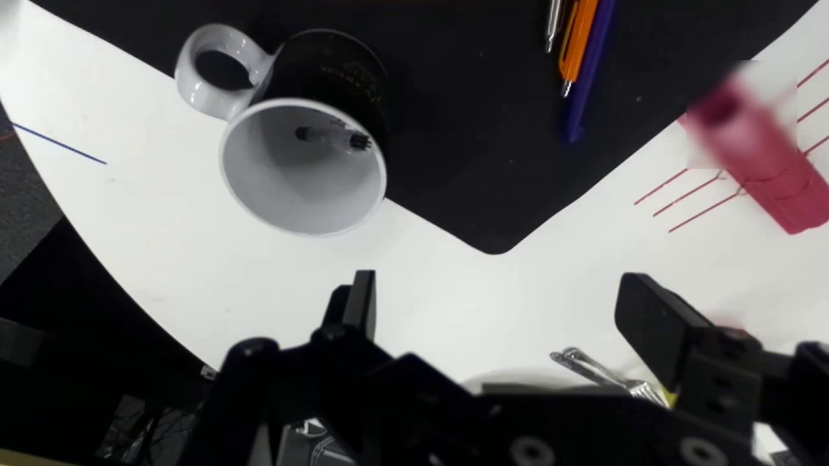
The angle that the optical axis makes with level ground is 47 degrees.
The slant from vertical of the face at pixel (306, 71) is 1 degree.
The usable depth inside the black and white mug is 8.5 cm.
